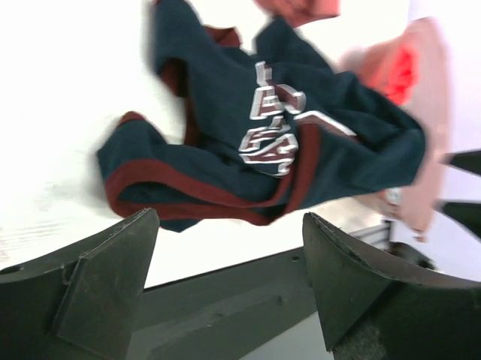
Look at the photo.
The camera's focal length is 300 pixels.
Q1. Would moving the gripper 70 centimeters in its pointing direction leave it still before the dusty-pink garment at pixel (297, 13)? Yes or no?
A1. no

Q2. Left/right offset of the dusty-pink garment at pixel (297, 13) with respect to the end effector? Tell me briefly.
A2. Roughly 7.3 centimeters right for the dusty-pink garment at pixel (297, 13).

